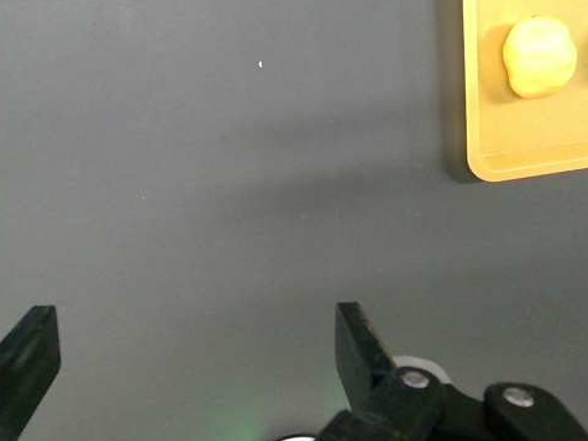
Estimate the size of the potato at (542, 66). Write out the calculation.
Physical size ≈ 8.6 cm
Endpoints: (530, 17), (549, 94)
Apparent size = sqrt((549 - 530)^2 + (94 - 17)^2) = 79 px
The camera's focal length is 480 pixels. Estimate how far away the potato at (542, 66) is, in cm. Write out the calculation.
Depth = focal length * physical size / apparent size = 480 * 8.6 / 79 = 52.3 cm
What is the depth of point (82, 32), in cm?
54.8
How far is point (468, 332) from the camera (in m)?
0.65
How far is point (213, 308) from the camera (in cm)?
63.8
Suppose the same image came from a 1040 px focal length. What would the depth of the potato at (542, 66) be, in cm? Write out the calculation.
Depth = focal length * physical size / apparent size = 1040 * 8.6 / 79 = 113.2 cm
